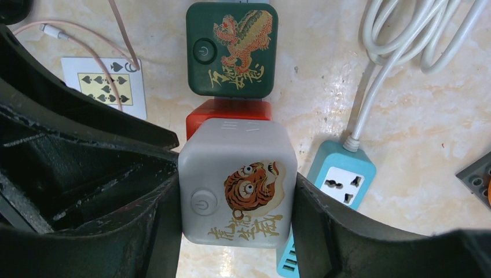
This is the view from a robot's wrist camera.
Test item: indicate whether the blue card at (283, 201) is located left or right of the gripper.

No blue card in view, so I can't say.

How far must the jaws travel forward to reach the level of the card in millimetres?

The approach depth from the fingertips to the card is about 135 mm.

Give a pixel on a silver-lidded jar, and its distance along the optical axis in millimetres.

I don't see a silver-lidded jar.

